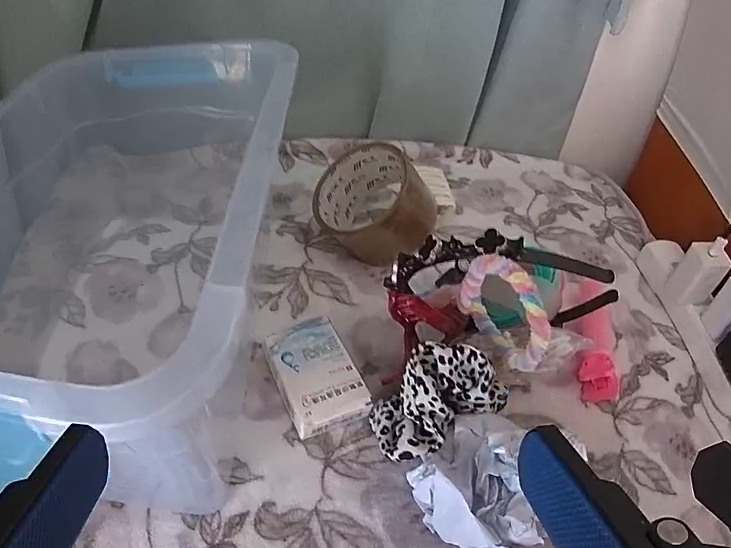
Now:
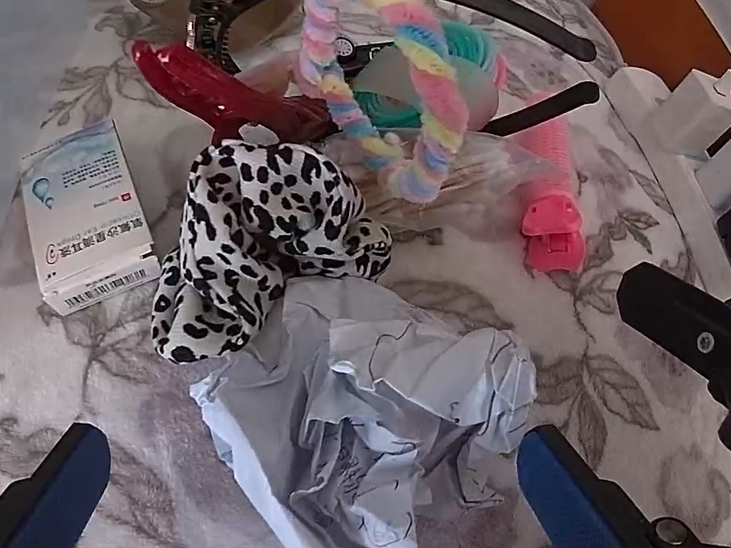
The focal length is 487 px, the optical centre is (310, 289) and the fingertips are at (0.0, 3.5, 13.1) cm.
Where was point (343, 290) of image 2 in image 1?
[484, 419]
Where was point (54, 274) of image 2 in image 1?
[310, 413]
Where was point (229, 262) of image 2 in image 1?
[433, 406]
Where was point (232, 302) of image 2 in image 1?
[434, 427]
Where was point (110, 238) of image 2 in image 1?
[344, 392]
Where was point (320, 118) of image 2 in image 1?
[469, 325]
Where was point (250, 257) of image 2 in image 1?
[443, 403]
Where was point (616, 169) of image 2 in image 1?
[643, 324]
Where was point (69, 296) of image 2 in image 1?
[317, 427]
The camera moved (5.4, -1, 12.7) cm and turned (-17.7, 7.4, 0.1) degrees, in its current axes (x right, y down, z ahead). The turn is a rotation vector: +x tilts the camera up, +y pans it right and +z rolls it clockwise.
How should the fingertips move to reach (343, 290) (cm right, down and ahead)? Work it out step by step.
Match in image 1: (484, 419)
Lens distortion: too large to triangulate
Estimated depth ≈ 15.1 cm
Right of the camera = (x - centre x) * depth / focal length = (343 - 310) * 15.1 / 487 = 1.0 cm
Down from the camera = (y - centre y) * depth / focal length = (290 - 289) * 15.1 / 487 = 0.0 cm
Offset = (right, down, depth) - fingertips = (1.0, 0.0, 15.1) - (0.0, 3.5, 13.1) = (1.0, -3.5, 2.0) cm
Between the fingers? no
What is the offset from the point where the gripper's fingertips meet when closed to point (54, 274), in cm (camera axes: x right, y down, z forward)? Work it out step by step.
Match in image 1: (310, 413)
Lens distortion: too large to triangulate
Estimated depth ≈ 15.5 cm
Right of the camera ≈ -9.0 cm
Down from the camera ≈ -0.6 cm
Offset = (right, down, depth) - fingertips = (-9.0, -0.6, 15.5) - (0.0, 3.5, 13.1) = (-9.0, -4.1, 2.4) cm
Between the fingers? no
